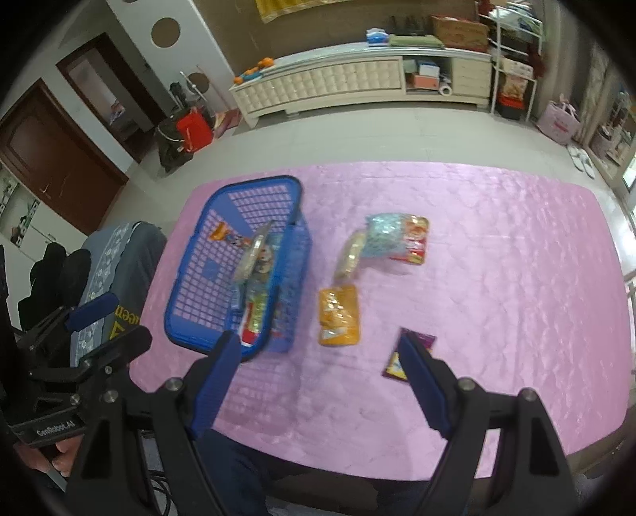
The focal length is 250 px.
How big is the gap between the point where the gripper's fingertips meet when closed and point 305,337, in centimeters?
23.7

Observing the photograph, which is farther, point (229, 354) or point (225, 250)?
point (225, 250)

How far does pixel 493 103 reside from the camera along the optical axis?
0.953m

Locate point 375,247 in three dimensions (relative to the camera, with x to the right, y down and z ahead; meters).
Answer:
(0.084, -0.033, 0.358)

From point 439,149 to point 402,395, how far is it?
1.158 meters

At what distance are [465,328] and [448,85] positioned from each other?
1529 millimetres

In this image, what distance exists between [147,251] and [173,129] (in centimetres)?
132.5

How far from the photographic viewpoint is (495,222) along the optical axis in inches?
13.57

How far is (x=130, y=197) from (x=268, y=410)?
2491 millimetres

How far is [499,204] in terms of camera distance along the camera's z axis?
355 mm

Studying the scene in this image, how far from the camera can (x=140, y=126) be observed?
7.989ft

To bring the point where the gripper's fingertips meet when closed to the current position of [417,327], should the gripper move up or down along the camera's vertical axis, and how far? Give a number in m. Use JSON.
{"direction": "down", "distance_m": 0.046}

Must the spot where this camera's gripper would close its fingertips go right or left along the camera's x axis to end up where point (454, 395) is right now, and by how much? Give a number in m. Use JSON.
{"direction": "right", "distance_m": 0.046}

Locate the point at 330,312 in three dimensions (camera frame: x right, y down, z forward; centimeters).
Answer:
(1.7, 6.4, 35.8)

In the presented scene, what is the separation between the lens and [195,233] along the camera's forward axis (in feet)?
1.141

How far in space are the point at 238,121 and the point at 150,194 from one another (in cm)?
96.9

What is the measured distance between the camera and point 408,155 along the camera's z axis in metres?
1.027

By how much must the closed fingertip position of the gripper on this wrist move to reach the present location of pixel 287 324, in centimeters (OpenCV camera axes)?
(-4.7, 4.5, 22.0)

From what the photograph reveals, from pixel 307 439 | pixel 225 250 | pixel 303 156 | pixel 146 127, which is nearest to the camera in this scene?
pixel 307 439

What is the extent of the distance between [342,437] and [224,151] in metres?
1.777

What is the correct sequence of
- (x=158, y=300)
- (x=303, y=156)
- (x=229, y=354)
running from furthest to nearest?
(x=303, y=156) → (x=158, y=300) → (x=229, y=354)

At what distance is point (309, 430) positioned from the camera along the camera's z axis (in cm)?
29.2

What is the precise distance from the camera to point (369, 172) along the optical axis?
0.465m

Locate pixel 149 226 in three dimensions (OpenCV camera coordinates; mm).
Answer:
(-630, -159, 734)

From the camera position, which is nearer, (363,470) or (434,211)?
(363,470)

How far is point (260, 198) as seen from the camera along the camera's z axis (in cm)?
37.9

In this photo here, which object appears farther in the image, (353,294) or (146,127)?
(146,127)
